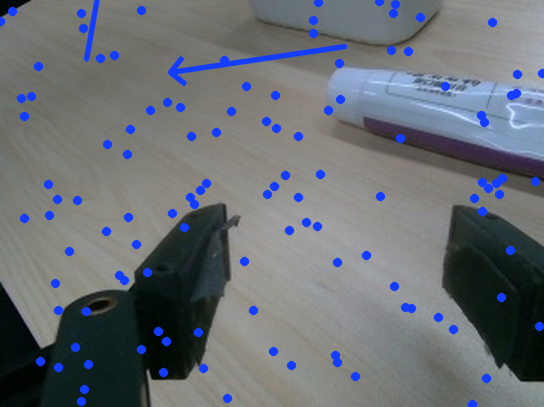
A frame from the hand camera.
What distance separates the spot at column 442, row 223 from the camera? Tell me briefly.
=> Close to 152 mm.
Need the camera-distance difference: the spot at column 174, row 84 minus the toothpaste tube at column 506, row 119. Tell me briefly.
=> Estimated 135 mm.
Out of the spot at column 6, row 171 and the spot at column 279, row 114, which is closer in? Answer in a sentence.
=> The closer one is the spot at column 279, row 114.
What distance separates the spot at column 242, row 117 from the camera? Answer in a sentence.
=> That's 232 mm.
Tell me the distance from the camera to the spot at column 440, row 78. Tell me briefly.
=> Maybe 161 mm.
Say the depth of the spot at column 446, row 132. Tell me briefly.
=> Looks like 157 mm.
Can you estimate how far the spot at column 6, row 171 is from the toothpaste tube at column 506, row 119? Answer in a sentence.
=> The distance is about 304 mm.
